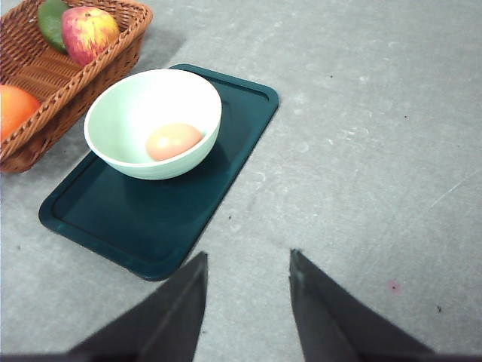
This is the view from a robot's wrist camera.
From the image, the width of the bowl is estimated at 13 cm.
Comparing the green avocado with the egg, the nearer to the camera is the egg.
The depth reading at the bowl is 38 cm.
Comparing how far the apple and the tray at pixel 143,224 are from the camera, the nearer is the tray.
